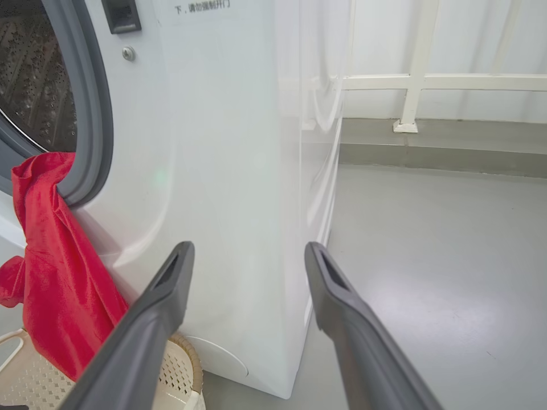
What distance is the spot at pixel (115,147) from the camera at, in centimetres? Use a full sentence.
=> From where the picture was taken, the spot at pixel (115,147) is about 21.8 centimetres away.
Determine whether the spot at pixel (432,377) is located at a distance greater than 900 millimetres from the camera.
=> no
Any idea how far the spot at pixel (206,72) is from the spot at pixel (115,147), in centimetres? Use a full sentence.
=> The 3D distance between the spot at pixel (206,72) and the spot at pixel (115,147) comes to 12.0 centimetres.
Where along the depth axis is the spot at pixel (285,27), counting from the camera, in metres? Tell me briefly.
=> The depth of the spot at pixel (285,27) is 0.142 metres.
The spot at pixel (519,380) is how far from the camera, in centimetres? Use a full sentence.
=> In camera coordinates, the spot at pixel (519,380) has a depth of 40.5 centimetres.
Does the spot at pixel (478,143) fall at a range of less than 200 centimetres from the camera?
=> yes
